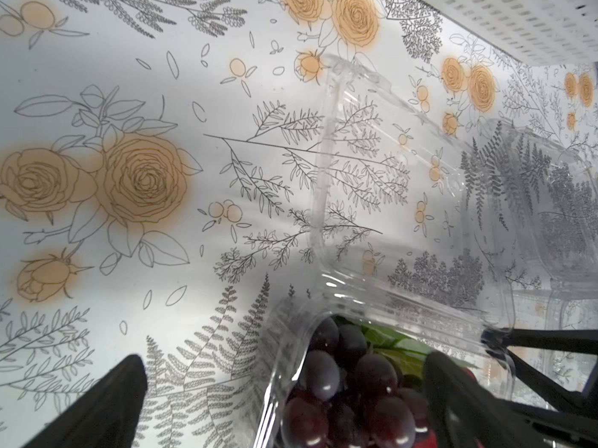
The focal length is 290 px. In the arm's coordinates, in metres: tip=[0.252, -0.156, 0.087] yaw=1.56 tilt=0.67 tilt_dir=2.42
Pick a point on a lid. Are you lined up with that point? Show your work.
Lid: at (399, 235)
Going straight down, the gripper lands at: (221, 303)
Gap right in the image ≈ 0.136 m
Gap up in the image ≈ 0.029 m
Image right, in the arm's axes = (cos(yaw), sin(yaw)) = (cos(1.56), sin(1.56)) = (0.011, 1.000)
Image up, in the arm's axes = (-sin(yaw), cos(yaw)) = (-1.000, 0.011)
Move = gap right × image right + gap up × image up = 0.136 × (0.011, 1.000) + 0.029 × (-1.000, 0.011) = (-0.028, 0.136) m
Goal = tip + move = (0.252, -0.156) + (-0.028, 0.136) = (0.224, -0.020) m
Length of the move = √((-0.028)² + 0.136²) = 0.139 m
Lined up (within 0.02 m)? 0.139 ≥ 0.02, so no
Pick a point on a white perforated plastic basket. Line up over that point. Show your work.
White perforated plastic basket: at (558, 5)
Going straight down, the gripper lands at: (221, 303)
Gap right in the image ≈ 0.197 m
Gap up in the image ≈ 0.169 m
Image right, in the arm's axes = (cos(yaw), sin(yaw)) = (cos(1.56), sin(1.56)) = (0.011, 1.000)
Image up, in the arm's axes = (-sin(yaw), cos(yaw)) = (-1.000, 0.011)
Move = gap right × image right + gap up × image up = 0.197 × (0.011, 1.000) + 0.169 × (-1.000, 0.011) = (-0.167, 0.199) m
Goal = tip + move = (0.252, -0.156) + (-0.167, 0.199) = (0.085, 0.043) m
Length of the move = √((-0.167)² + 0.199²) = 0.260 m
Lined up before the move (within 0.02 m)? 0.260 ≥ 0.02, so no
